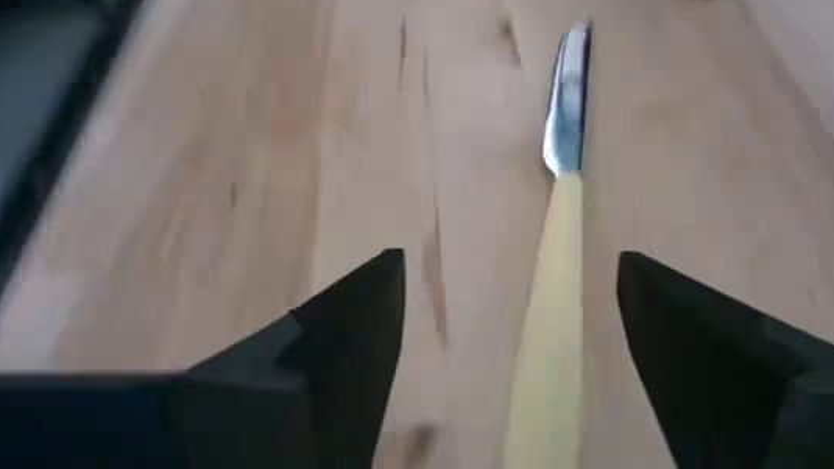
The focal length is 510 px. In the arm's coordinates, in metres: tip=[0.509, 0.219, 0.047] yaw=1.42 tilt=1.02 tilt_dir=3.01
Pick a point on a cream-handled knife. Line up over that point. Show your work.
Cream-handled knife: at (541, 446)
Going straight down, the gripper lands at: (509, 364)
Gap right in the picture ≈ 0.008 m
Gap up in the picture ≈ -0.023 m
Picture right, in the arm's axes = (cos(yaw), sin(yaw)) = (cos(1.42), sin(1.42)) = (0.150, 0.989)
Picture up, in the arm's axes = (-sin(yaw), cos(yaw)) = (-0.989, 0.150)
Move = gap right · picture right + gap up · picture up = 0.008 · (0.150, 0.989) + (-0.023) · (-0.989, 0.150) = (0.024, 0.004) m
Goal = tip + move = (0.509, 0.219) + (0.024, 0.004) = (0.533, 0.223) m
Distance to move = √(0.024² + 0.004²) = 0.024 m
Lined up already (within 0.02 m)? 0.024 ≥ 0.02, so no
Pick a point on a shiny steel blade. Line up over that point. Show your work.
Shiny steel blade: at (569, 84)
Going straight down, the gripper lands at: (509, 364)
Gap right in the picture ≈ 0.033 m
Gap up in the picture ≈ 0.128 m
Picture right, in the arm's axes = (cos(yaw), sin(yaw)) = (cos(1.42), sin(1.42)) = (0.150, 0.989)
Picture up, in the arm's axes = (-sin(yaw), cos(yaw)) = (-0.989, 0.150)
Move = gap right · picture right + gap up · picture up = 0.033 · (0.150, 0.989) + 0.128 · (-0.989, 0.150) = (-0.122, 0.052) m
Goal = tip + move = (0.509, 0.219) + (-0.122, 0.052) = (0.387, 0.271) m
Distance to move = √((-0.122)² + 0.052²) = 0.133 m
Lined up already (within 0.02 m)? 0.133 ≥ 0.02, so no
